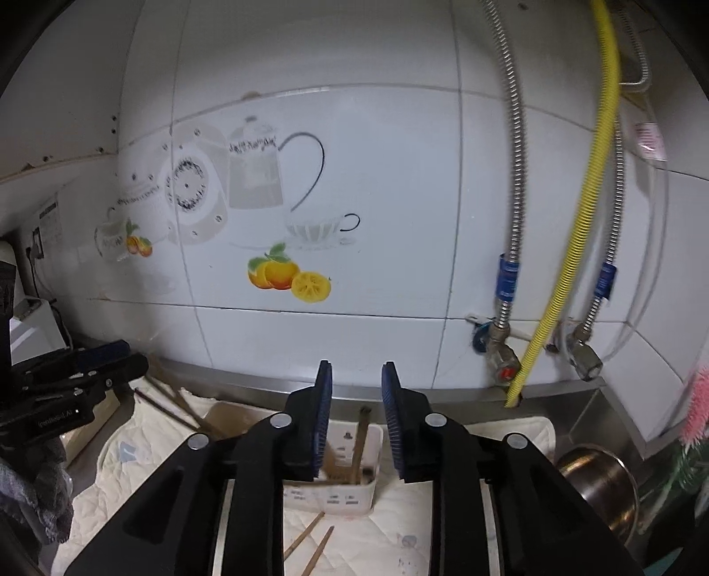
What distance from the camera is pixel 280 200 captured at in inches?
10.40

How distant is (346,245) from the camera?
279mm

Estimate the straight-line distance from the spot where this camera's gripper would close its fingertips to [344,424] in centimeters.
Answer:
16.9

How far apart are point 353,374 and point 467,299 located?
0.175 meters

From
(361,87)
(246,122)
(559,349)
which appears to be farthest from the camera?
(559,349)

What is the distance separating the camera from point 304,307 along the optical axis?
1.040 feet

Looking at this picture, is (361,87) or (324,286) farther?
(324,286)

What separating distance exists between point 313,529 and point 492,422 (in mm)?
289

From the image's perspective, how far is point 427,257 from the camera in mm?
274

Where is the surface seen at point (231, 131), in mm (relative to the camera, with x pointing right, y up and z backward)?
(-132, 184, -233)

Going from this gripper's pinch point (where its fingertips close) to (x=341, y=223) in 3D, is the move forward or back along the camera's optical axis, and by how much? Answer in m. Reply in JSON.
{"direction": "forward", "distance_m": 0.140}

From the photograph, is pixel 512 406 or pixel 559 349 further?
pixel 512 406

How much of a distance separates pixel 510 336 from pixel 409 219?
0.197 m

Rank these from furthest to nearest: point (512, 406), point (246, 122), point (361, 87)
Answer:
point (512, 406) > point (246, 122) > point (361, 87)

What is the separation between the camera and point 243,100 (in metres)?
0.216

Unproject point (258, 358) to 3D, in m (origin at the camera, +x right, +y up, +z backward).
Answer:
(-0.133, -0.080, -0.361)

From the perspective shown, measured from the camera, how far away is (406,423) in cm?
8.4

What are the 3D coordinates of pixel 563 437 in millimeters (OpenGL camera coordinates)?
(375, -243, -332)

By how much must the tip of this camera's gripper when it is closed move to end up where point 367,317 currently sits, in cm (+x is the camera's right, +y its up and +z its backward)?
(1.5, 1.8, -18.4)

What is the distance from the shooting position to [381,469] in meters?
0.341

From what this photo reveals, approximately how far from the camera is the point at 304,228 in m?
0.275

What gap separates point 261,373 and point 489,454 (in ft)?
1.181

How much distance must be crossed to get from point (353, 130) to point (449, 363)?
0.294 m

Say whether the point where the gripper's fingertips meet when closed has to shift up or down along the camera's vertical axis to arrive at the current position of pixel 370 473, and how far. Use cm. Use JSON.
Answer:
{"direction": "down", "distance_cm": 14.5}

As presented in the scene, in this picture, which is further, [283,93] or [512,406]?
[512,406]

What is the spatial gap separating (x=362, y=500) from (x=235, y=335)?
26.8cm

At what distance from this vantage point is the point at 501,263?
0.792 feet
